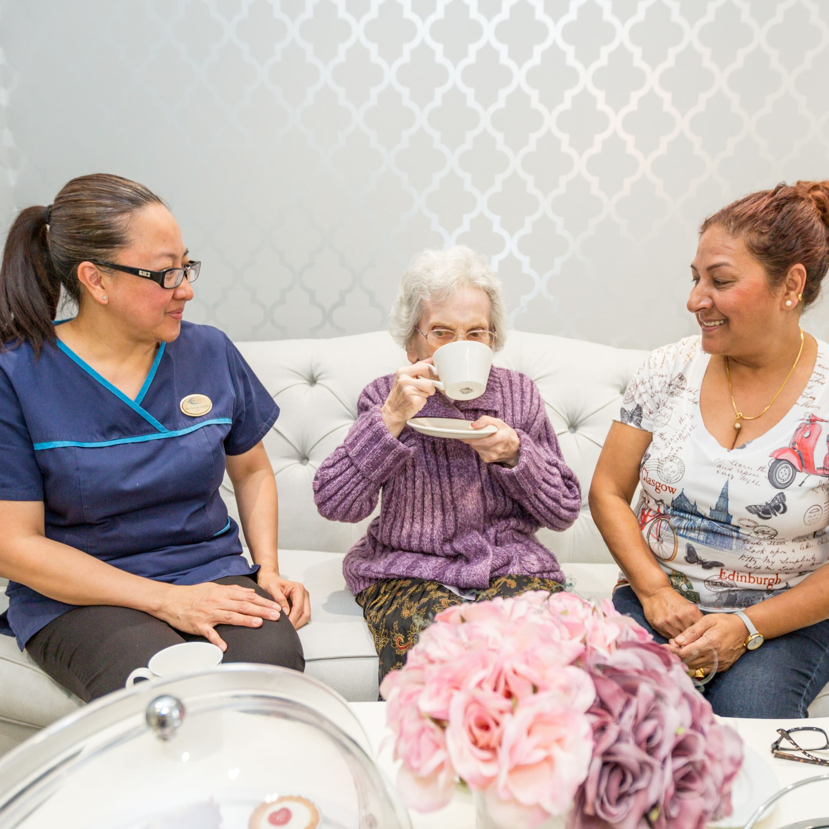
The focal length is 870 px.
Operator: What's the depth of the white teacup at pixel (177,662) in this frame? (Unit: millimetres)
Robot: 937
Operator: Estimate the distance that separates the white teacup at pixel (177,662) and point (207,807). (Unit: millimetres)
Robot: 326
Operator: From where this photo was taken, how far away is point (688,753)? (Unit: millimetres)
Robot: 629
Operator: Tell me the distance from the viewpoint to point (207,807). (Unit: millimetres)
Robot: 636
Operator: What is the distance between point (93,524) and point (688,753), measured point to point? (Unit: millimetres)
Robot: 962
